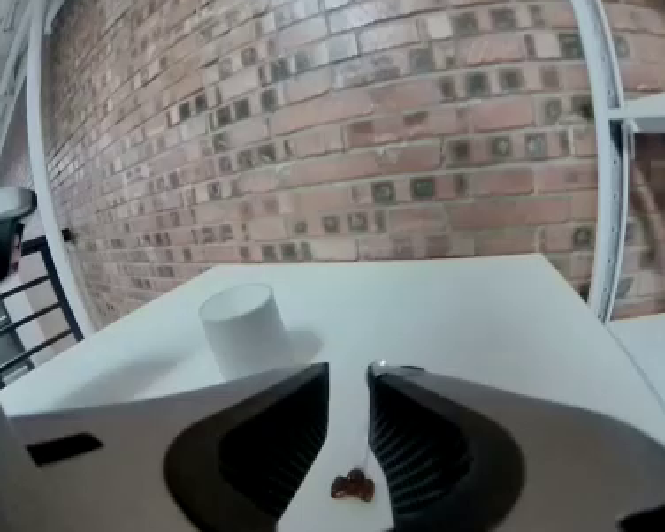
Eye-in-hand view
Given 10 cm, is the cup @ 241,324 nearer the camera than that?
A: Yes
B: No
B

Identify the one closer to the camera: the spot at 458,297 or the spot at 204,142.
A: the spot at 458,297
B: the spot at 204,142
A

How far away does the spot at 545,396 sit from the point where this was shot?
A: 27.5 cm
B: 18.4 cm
B

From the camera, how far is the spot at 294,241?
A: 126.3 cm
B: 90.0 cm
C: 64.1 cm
C

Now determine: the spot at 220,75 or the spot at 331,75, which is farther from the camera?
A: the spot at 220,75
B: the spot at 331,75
A

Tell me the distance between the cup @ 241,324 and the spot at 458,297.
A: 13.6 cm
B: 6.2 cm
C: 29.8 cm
C

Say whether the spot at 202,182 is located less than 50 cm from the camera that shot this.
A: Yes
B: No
B

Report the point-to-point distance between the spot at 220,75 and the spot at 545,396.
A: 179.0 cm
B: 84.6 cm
B

